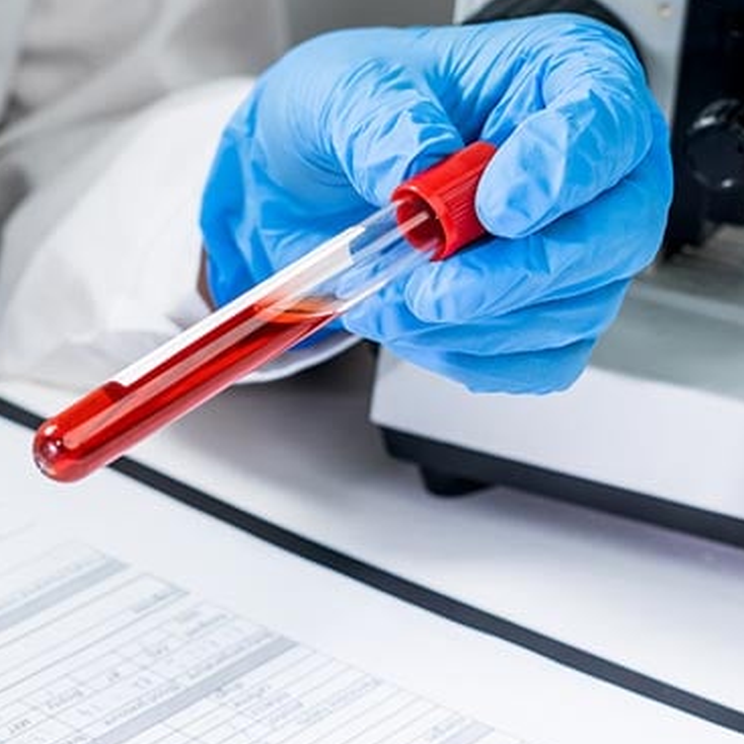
the test tube with red liquid at 268,321 grasp width (centimetres):
1.3
the test tube with red liquid at 268,321 longest visible dimension (centimetres):
10.5
